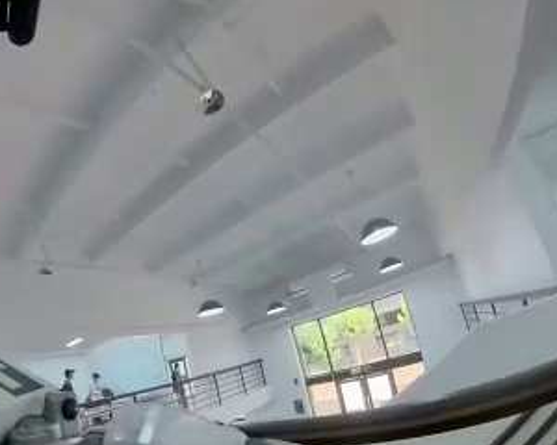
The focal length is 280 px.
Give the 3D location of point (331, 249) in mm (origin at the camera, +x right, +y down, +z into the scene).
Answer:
(1201, 582, 6649)

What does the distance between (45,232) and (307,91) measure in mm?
4099

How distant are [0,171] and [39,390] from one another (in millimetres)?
3504

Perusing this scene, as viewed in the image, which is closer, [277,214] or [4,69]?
[4,69]

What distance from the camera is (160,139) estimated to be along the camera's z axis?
313.8 cm

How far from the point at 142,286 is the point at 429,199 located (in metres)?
6.276

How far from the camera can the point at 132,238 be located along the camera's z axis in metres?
4.418

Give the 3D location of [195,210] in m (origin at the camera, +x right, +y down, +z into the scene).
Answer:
(-1.304, -0.228, 4.496)

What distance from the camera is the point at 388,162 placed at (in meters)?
5.039

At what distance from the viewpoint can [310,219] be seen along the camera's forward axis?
5.795 metres

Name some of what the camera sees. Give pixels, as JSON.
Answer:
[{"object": "lid", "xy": [164, 438]}]

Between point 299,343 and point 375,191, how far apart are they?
3632mm

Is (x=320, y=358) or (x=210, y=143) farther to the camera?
(x=320, y=358)

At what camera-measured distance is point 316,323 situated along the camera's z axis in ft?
21.315

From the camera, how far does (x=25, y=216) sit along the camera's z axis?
2.811 metres

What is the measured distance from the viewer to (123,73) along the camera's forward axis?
87.78 inches

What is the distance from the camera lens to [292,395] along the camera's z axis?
5.737 metres

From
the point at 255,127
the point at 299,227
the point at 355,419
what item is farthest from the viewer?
the point at 299,227
